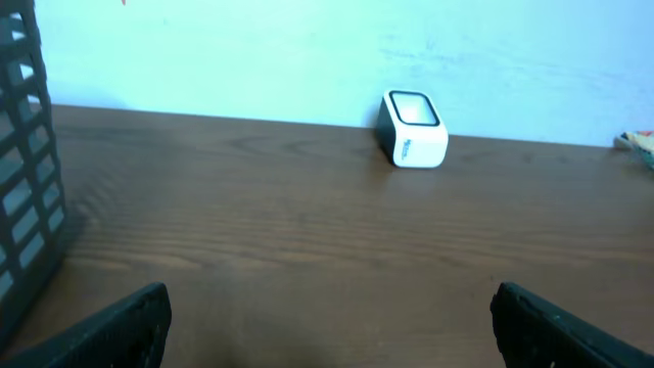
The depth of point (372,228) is three hundred eighty-seven millimetres.
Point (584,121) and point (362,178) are five hundred sixty-one millimetres apart.
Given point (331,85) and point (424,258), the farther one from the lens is point (331,85).
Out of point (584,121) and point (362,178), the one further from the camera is point (584,121).
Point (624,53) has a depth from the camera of six hundred thirty-five millimetres.
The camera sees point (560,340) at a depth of sixty-seven millimetres.
